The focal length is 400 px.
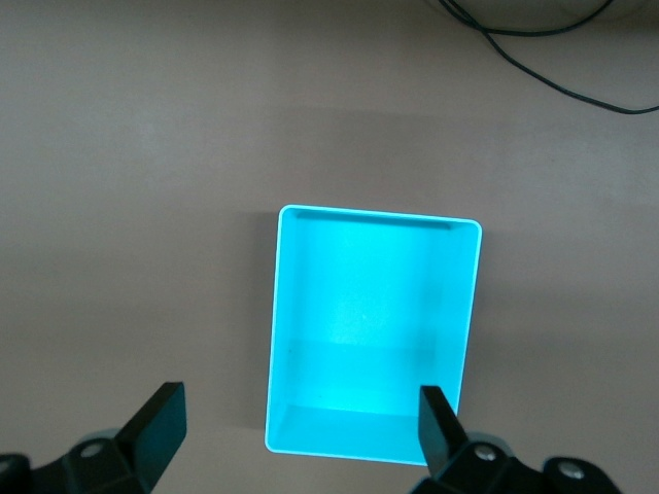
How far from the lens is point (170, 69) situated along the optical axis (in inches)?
21.83

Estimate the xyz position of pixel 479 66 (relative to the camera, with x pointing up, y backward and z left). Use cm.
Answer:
(25.1, -54.4, -20.3)

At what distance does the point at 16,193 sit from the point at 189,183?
26.0cm

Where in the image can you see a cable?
[549, 33]

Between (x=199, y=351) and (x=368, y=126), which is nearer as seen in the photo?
(x=368, y=126)

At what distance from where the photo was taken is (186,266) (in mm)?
589

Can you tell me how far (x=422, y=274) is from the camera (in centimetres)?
58.1

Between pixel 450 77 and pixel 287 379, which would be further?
pixel 287 379

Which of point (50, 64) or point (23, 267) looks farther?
point (23, 267)

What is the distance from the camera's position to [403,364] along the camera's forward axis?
597mm

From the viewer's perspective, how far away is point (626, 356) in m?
0.59

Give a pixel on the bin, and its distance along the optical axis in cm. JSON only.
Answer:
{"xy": [371, 298], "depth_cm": 58.7}

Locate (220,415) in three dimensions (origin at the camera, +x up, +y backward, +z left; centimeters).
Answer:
(-26.0, -61.7, 17.3)

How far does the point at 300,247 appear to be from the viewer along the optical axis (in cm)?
58.0

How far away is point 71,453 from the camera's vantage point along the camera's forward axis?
0.10 meters

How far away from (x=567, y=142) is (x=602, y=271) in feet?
0.64

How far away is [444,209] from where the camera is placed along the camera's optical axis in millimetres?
570

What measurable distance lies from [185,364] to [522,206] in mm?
552

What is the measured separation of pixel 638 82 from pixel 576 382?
43.6 centimetres
